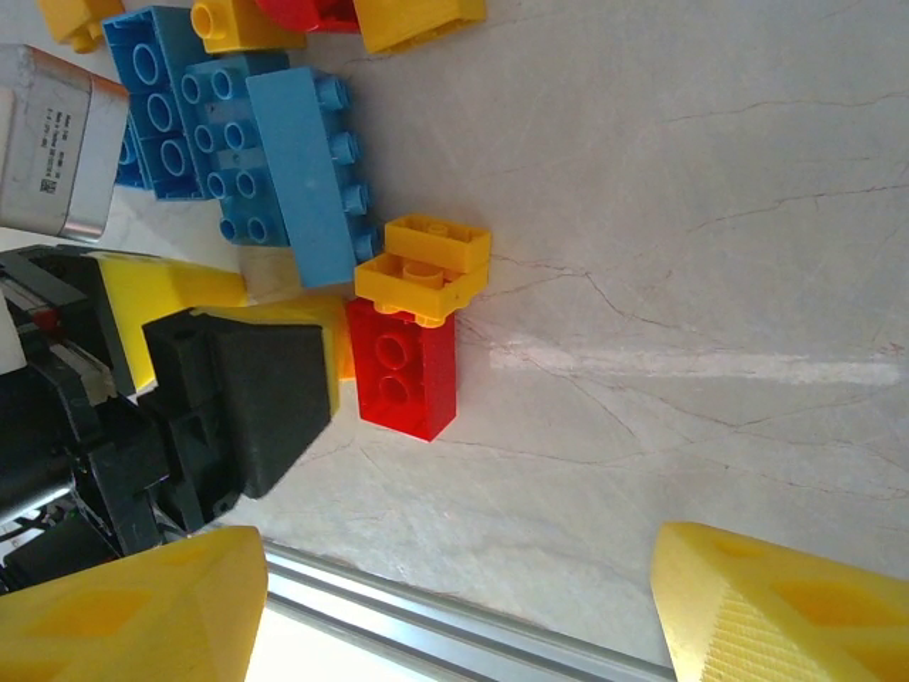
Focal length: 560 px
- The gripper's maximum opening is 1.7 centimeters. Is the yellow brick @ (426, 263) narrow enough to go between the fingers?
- no
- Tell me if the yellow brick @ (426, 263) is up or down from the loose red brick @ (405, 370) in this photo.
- up
